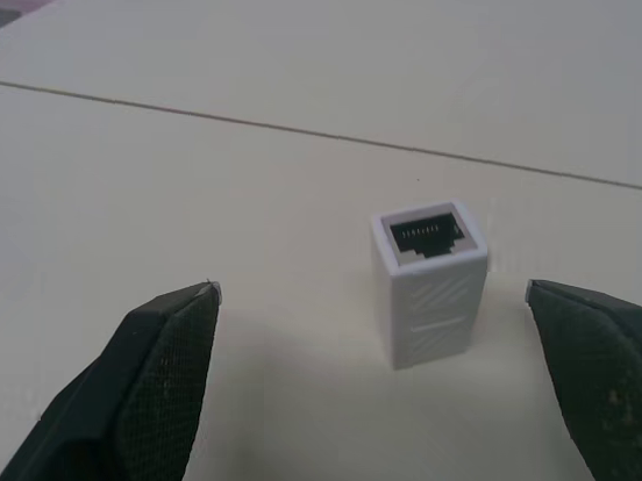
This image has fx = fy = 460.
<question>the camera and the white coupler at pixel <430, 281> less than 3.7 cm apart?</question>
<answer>no</answer>
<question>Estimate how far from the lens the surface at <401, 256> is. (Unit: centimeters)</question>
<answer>Close to 9.1 cm.</answer>
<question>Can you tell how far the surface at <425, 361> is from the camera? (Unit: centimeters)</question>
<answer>The surface at <425, 361> sits about 11.0 cm away.</answer>
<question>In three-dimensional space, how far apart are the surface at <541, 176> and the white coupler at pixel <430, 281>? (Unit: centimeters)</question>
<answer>I'd say 8.6 cm.</answer>
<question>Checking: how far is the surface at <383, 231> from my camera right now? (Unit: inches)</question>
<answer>3.7 in from the camera.</answer>
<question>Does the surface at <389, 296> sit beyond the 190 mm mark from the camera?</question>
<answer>no</answer>
